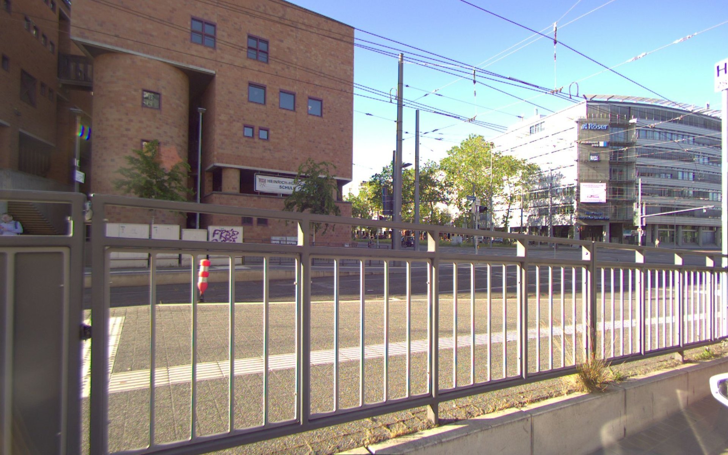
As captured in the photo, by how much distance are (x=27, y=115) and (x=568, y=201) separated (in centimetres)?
7336

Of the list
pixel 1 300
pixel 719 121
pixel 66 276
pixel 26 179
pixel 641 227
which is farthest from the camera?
pixel 641 227

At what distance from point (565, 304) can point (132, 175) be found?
2191 centimetres

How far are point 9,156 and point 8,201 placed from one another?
10.6 ft

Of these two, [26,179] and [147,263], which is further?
[26,179]

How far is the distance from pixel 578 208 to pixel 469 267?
60472 mm

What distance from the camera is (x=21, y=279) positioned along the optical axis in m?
8.49

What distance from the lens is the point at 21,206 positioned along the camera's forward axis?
84.7ft

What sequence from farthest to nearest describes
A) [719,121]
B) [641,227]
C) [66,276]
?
[641,227]
[66,276]
[719,121]

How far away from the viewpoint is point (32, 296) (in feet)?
24.5

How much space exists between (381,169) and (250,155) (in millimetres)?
44442

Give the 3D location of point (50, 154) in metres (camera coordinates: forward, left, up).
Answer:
(33.40, 28.32, 6.55)

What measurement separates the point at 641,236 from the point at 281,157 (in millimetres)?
69468

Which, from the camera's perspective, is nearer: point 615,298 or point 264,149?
point 615,298

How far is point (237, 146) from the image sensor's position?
28852 mm

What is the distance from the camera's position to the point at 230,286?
367 inches

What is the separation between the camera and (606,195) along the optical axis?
65.5m

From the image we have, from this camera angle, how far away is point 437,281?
11026 mm

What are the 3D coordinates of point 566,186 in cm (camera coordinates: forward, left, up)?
(6811, -3649, 761)

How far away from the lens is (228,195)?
2849 centimetres

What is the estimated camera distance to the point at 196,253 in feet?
42.4

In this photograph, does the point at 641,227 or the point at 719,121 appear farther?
the point at 641,227

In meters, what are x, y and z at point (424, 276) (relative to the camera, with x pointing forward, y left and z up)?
(12.19, -1.89, -1.47)
